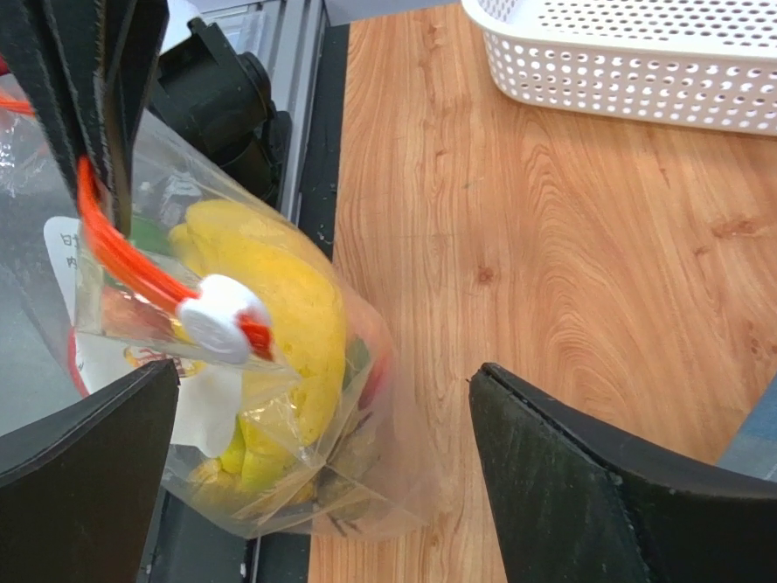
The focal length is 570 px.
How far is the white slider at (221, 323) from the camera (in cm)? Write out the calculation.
Physical size ≈ 1.7 cm
Edge pixels: (201, 346), (250, 291)
Apparent size = √((250 − 201)² + (346 − 291)²) = 74 px
Distance from the camera = focal length × physical size / apparent size = 570 × 1.7 / 74 = 13.1 cm
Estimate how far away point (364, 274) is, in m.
0.434
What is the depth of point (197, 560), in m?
0.350
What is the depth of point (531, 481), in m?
0.104
